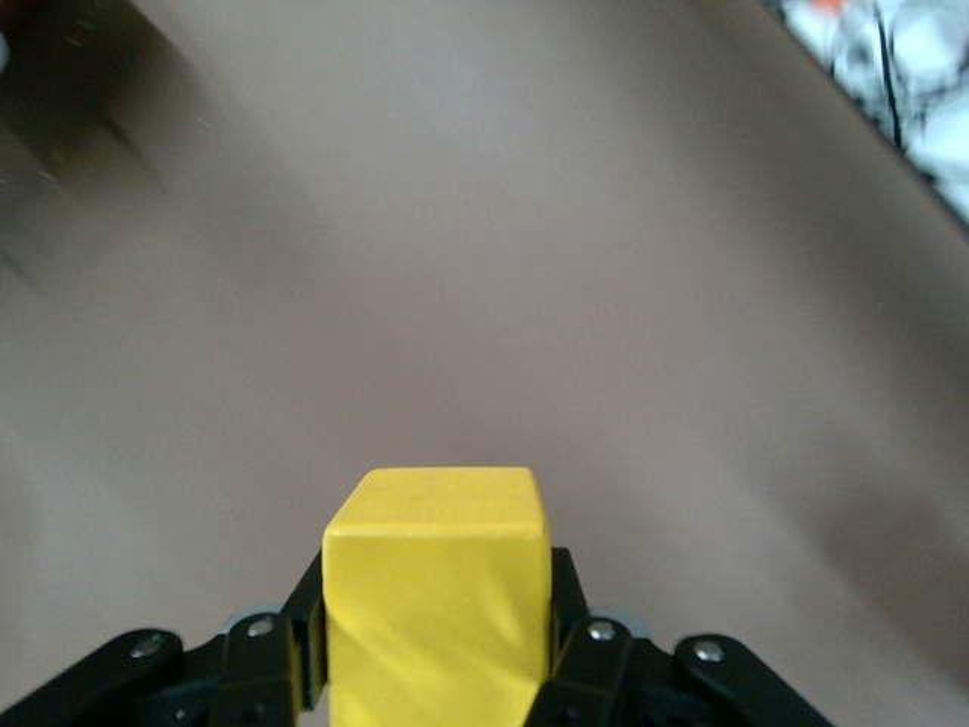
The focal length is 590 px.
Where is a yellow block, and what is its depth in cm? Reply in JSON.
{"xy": [435, 553], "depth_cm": 13.0}
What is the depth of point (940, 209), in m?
0.481
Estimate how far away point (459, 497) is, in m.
0.153
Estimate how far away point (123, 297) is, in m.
0.559
